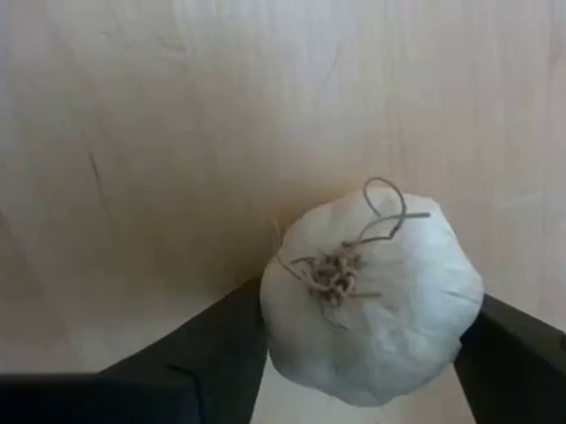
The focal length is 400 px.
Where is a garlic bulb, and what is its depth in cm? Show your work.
Position in the image: (373, 290)
Opposite edges: (270, 353), (458, 244)
Size in the image = sqrt((458 - 270)^2 + (353 - 244)^2) = 217 px
Physical size: about 4.8 cm
Distance from the camera = focal length * physical size / size in the image = 400 * 4.8 / 217 = 8.8 cm
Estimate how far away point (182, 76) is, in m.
0.099
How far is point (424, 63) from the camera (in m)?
0.113
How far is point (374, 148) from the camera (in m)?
0.118
